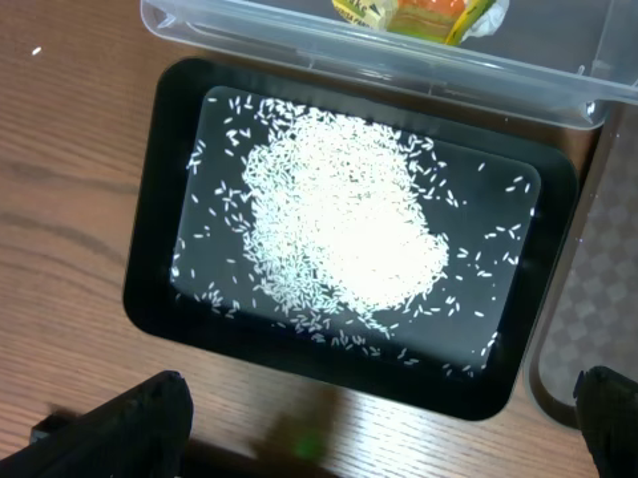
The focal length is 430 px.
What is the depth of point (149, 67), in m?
0.308
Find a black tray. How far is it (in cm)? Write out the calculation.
Pixel: (465, 396)
Edges: (141, 186), (545, 292)
Apparent size = √((545 - 141)² + (292 - 186)²) = 418 px
True size ≈ 28.3 cm
Depth = focal length × true size / apparent size = 430 × 28.3 / 418 = 29.1 cm
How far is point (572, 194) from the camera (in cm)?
28.8
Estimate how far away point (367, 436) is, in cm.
33.8
